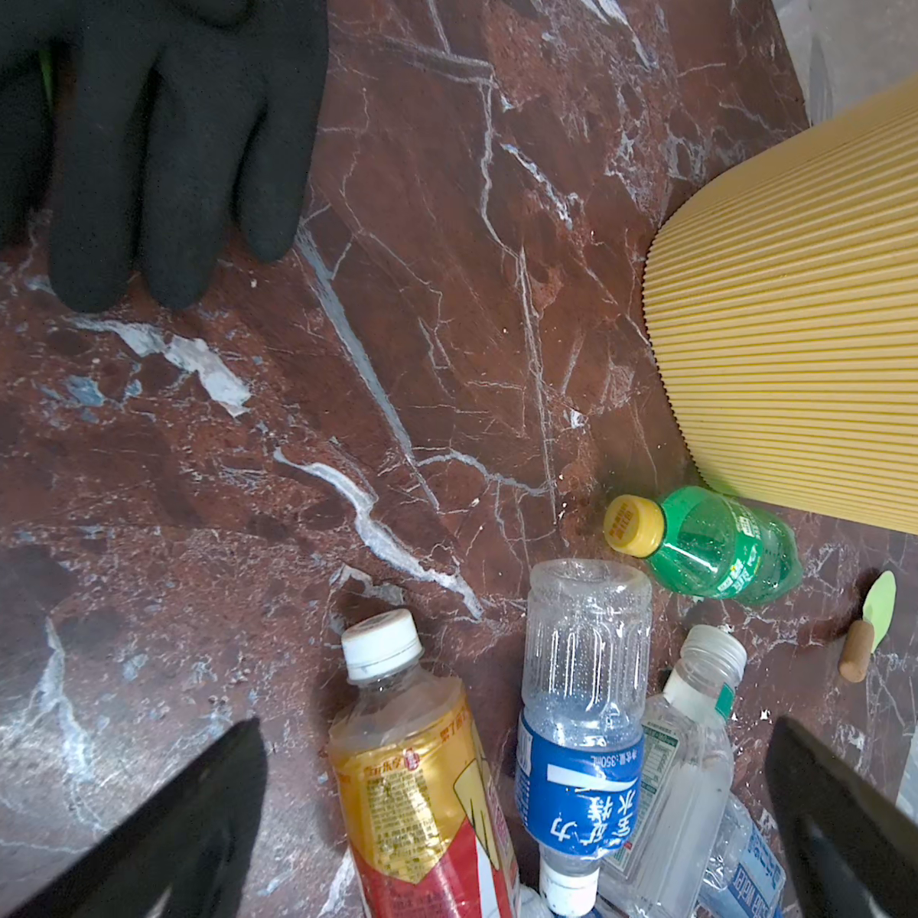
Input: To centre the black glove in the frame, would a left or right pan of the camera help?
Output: left
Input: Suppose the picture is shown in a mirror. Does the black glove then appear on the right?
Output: yes
